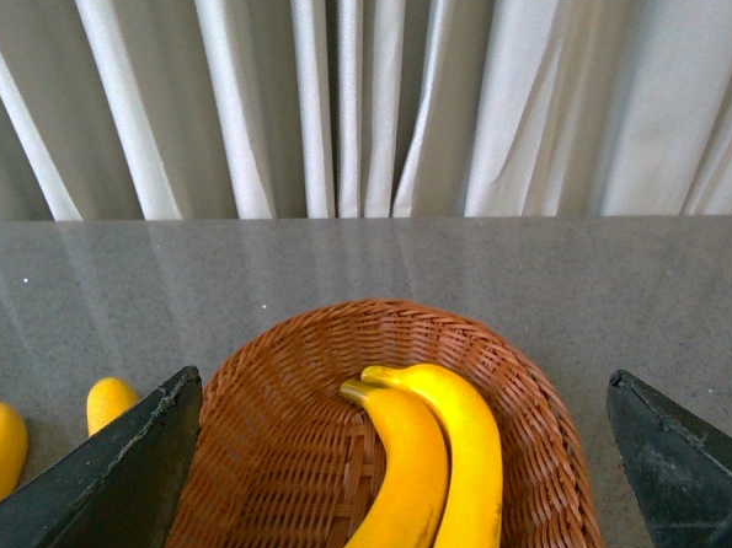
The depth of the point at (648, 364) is 17 inches.
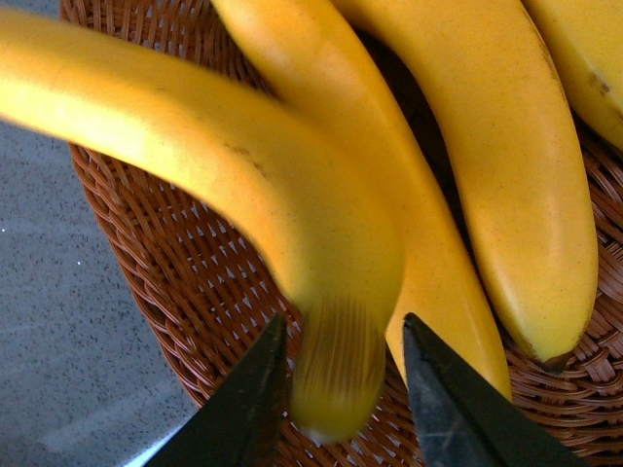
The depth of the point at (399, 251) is 4 inches.
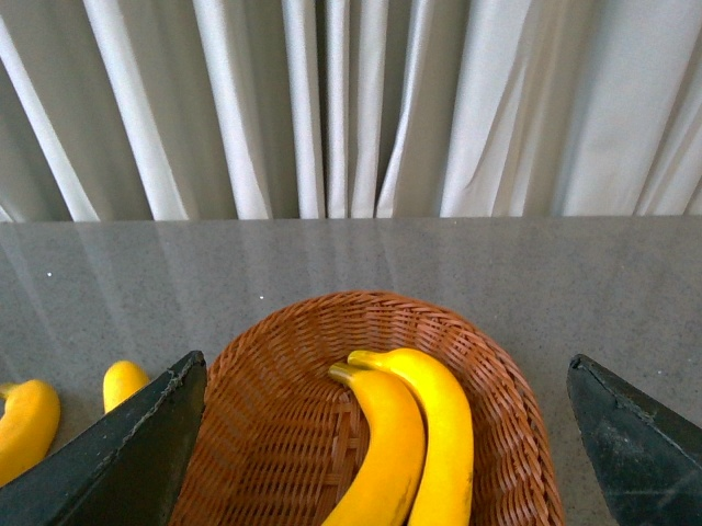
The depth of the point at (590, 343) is 17 inches.
